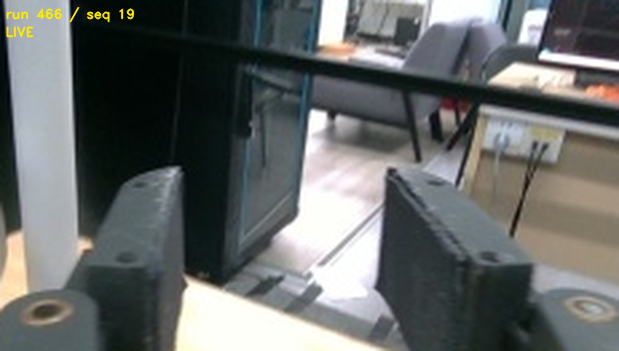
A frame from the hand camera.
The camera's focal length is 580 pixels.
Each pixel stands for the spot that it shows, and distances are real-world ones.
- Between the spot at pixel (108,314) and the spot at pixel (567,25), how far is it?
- A string stretched from the spot at pixel (567,25) to the spot at pixel (108,314) would measure 1.73m.
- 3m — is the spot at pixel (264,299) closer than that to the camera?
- Yes
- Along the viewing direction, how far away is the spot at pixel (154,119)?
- The z-distance from the camera to the spot at pixel (154,119) is 1.49m.
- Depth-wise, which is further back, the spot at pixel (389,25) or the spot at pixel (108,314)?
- Given the spot at pixel (389,25) and the spot at pixel (108,314), the farther one from the lens is the spot at pixel (389,25).
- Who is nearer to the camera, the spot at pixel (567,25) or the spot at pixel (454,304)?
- When the spot at pixel (567,25) and the spot at pixel (454,304) are compared by distance to the camera, the closer is the spot at pixel (454,304).
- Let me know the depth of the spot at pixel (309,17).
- The camera's distance to the spot at pixel (309,17) comes out to 1.99m.
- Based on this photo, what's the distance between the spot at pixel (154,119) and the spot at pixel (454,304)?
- The vector from the spot at pixel (154,119) to the spot at pixel (454,304) has a length of 1.48m.
